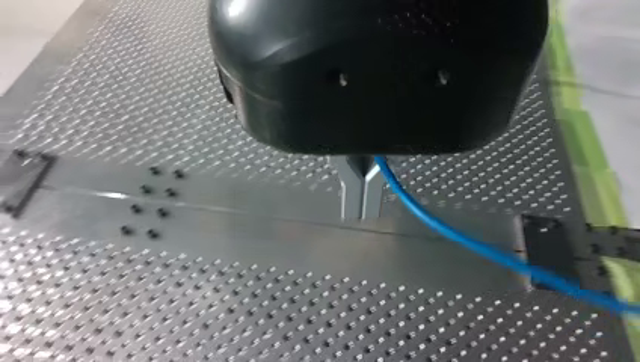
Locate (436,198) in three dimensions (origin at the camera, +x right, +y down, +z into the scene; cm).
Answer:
(13.9, 0.4, 56.9)

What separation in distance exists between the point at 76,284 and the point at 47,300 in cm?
2.9

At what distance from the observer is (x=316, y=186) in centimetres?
57.2

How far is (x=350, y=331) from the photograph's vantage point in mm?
457

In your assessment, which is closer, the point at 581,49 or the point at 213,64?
the point at 213,64

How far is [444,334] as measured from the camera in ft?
1.51

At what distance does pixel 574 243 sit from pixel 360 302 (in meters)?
0.27

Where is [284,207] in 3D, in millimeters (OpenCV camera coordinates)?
(-49, 15, 549)

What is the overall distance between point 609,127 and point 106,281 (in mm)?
694

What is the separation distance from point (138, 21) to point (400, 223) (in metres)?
0.57

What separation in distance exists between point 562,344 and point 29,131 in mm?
683

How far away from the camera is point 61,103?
64.3 centimetres

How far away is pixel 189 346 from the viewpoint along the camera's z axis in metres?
0.44

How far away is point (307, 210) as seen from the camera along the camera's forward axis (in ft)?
1.80

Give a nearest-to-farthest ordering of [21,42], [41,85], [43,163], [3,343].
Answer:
[3,343], [43,163], [41,85], [21,42]

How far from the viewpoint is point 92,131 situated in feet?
2.01

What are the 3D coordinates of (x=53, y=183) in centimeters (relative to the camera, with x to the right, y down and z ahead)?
(-32.7, -1.4, 55.5)

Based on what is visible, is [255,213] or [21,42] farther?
[21,42]

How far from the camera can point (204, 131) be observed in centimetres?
62.2

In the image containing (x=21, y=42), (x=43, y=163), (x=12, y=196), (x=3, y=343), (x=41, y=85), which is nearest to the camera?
(x=3, y=343)

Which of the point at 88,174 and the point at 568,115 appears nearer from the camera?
the point at 88,174

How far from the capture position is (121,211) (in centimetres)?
53.3

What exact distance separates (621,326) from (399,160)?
12.03 inches
